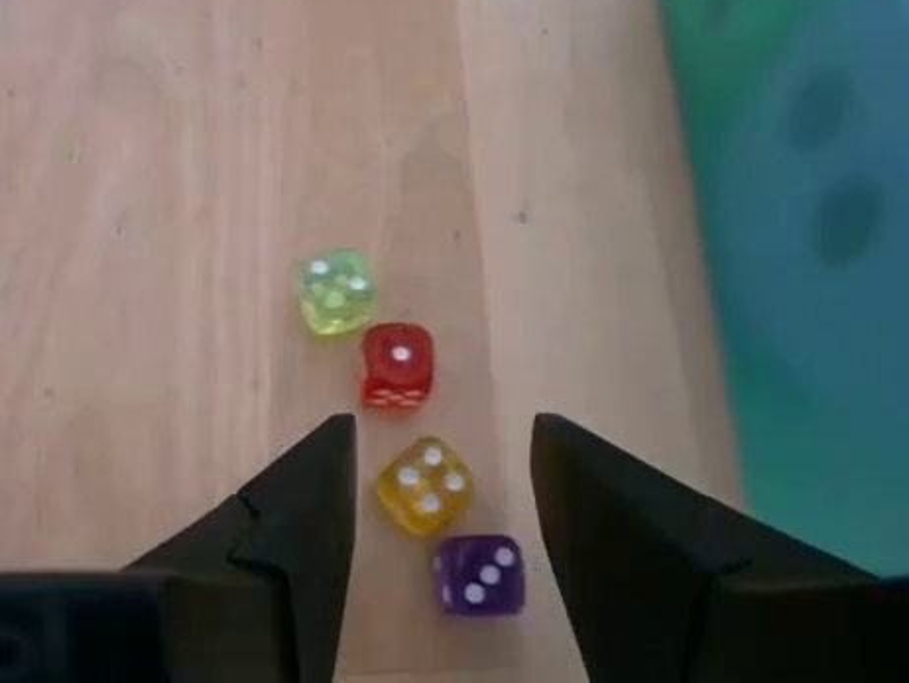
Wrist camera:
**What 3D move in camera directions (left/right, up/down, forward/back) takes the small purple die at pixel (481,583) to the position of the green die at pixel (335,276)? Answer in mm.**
27 millimeters left / 55 millimeters up / 19 millimeters forward

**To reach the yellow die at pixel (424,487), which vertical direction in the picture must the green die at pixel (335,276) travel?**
down

